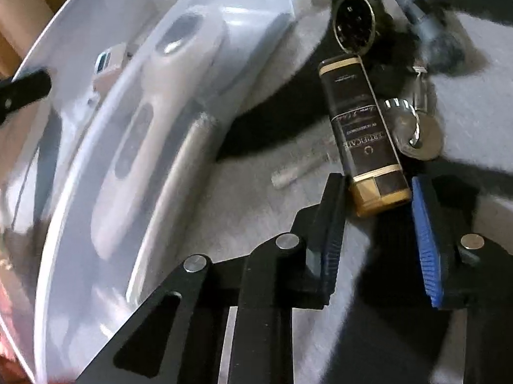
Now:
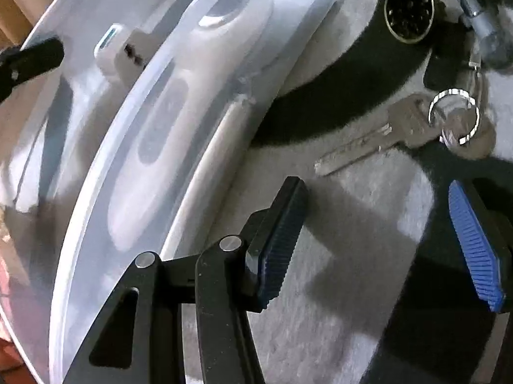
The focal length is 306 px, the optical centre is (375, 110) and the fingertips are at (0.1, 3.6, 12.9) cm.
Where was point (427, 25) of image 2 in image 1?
[370, 37]
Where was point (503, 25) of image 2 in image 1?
[449, 29]
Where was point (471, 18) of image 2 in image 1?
[416, 26]
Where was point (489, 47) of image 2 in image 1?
[432, 51]
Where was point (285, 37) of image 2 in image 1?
[242, 59]
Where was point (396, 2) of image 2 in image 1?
[344, 18]
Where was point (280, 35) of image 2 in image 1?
[237, 58]
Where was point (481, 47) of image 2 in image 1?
[425, 52]
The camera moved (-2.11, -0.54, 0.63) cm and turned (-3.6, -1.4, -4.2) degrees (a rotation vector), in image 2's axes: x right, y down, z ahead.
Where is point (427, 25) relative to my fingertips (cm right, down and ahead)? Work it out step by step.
Match in image 1: (370, 37)
Lens distortion: small
With the camera's turn undone = (370, 37) rotated by (3.6, 1.4, 4.2) degrees = (384, 16)
Parallax in x = 384 - 427 = -43 px
Pixels from centre = 384 - 375 = 9 px
Depth = (focal length · move right - pixels from centre · move ahead) / parallax = (306 · (-2.11) - 9 · 0.63) / (-43) = (-645.66 - 5.67) / (-43) = -651.33 / (-43) = 15.1 cm
Right of the camera ≈ 2.7 cm
Down from the camera ≈ -4.4 cm
From the fingertips = (right, down, depth) - fingertips = (2.7, -4.4, 15.1) - (0.1, 3.6, 12.9) = (2.6, -8.0, 2.2) cm
Between the fingers? no
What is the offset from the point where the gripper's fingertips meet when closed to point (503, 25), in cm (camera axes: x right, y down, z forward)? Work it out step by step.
Match in image 1: (449, 29)
Lens distortion: too large to triangulate
Estimated depth ≈ 16.7 cm
Right of the camera ≈ 7.7 cm
Down from the camera ≈ -5.1 cm
From the fingertips = (right, down, depth) - fingertips = (7.7, -5.1, 16.7) - (0.1, 3.6, 12.9) = (7.6, -8.7, 3.8) cm
Between the fingers? no
